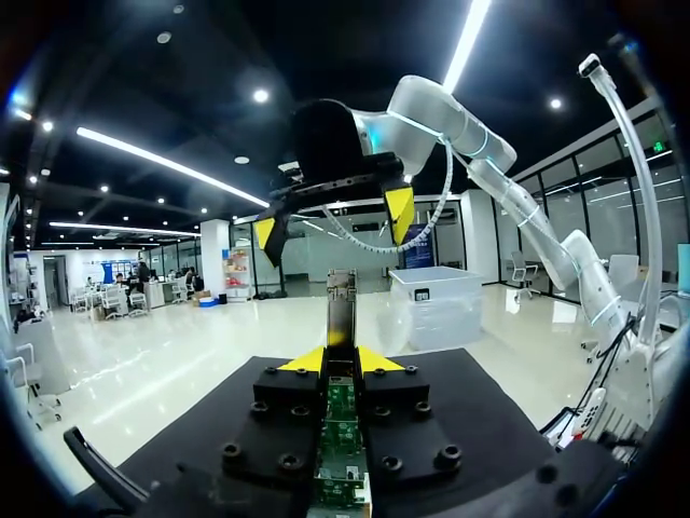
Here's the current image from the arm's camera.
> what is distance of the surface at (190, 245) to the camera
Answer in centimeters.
Roughly 592.7 cm.
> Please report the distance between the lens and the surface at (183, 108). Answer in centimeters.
Looks like 154.1 cm.
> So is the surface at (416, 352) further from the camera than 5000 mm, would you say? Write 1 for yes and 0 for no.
0
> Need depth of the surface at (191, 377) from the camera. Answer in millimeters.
That's 1725 mm.
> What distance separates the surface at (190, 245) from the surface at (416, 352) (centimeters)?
roughly 697.2 cm
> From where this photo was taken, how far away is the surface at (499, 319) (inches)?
Somewhere near 108.2 in.
